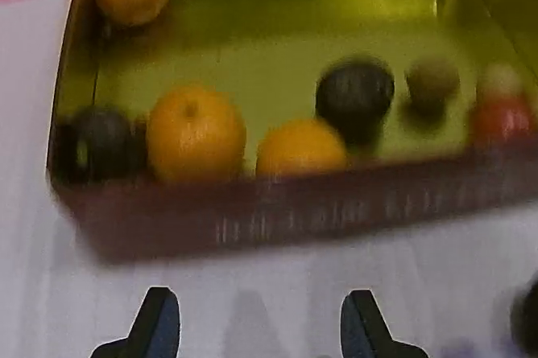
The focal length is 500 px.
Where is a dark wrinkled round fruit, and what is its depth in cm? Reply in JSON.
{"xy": [355, 95], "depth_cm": 20.9}
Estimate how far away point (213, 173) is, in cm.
19.0
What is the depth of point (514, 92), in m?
0.209
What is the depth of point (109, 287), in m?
0.185
